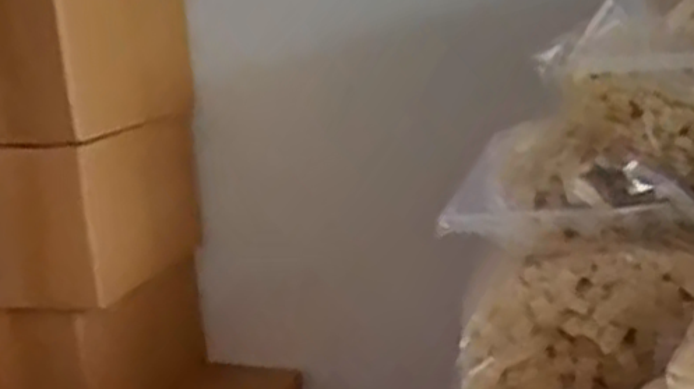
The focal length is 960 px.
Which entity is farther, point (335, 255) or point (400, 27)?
point (335, 255)

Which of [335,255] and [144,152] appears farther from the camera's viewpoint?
[335,255]

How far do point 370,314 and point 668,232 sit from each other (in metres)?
0.772

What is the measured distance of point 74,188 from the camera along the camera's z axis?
4.473 feet

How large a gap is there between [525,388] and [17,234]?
30.07 inches

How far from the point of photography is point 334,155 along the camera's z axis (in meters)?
1.619

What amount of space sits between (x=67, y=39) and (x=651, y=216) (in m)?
0.796

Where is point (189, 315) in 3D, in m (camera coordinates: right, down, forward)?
(-0.264, 0.204, 1.628)

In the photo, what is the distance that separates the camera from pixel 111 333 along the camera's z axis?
1417 millimetres

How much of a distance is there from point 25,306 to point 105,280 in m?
0.130

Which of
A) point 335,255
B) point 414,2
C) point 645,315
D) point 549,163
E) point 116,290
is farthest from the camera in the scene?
point 335,255

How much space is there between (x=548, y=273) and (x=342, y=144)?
0.585 metres

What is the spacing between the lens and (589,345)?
104.2 cm

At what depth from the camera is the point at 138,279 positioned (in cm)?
148.6

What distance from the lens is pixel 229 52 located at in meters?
1.639

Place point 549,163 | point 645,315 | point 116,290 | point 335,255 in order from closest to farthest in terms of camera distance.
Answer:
point 645,315, point 549,163, point 116,290, point 335,255

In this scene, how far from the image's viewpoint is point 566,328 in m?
1.055

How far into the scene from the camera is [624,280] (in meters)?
1.038

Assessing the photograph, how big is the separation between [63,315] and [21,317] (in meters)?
0.069

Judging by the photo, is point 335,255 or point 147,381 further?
point 335,255

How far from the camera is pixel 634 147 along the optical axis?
1072 millimetres

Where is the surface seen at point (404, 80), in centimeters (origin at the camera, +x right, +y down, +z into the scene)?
(8.4, -16.7, 140.7)

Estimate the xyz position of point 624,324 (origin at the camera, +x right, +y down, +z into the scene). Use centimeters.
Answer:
(29.8, 13.9, 102.3)
